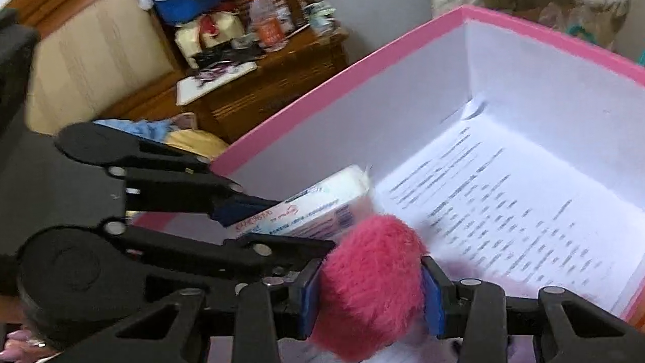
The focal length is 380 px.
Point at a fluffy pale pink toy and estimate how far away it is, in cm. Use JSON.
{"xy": [372, 296], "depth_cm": 12.3}
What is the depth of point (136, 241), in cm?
11.9
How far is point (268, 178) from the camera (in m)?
0.235
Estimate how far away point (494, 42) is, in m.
0.266
